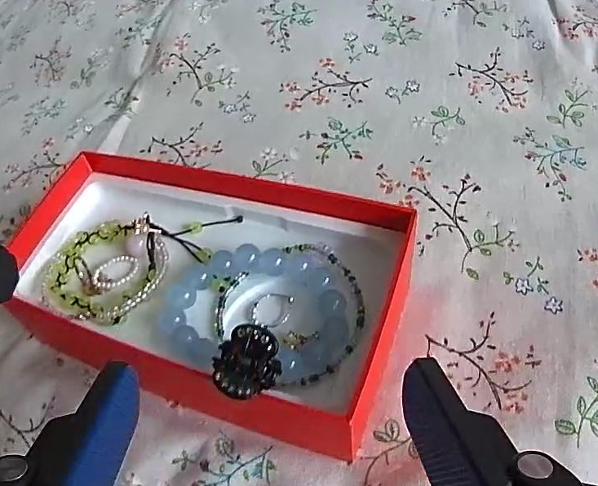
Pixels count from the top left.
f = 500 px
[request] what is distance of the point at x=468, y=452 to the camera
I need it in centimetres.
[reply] 7.8 centimetres
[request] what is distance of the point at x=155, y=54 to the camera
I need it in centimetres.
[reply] 37.3 centimetres
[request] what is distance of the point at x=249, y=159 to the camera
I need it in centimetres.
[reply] 30.1 centimetres
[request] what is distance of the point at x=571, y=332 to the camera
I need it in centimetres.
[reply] 20.9 centimetres
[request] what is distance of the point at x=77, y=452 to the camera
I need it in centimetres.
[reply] 7.7 centimetres
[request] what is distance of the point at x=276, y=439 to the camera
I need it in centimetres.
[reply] 20.2 centimetres
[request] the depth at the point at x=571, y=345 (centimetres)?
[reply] 20.5 centimetres
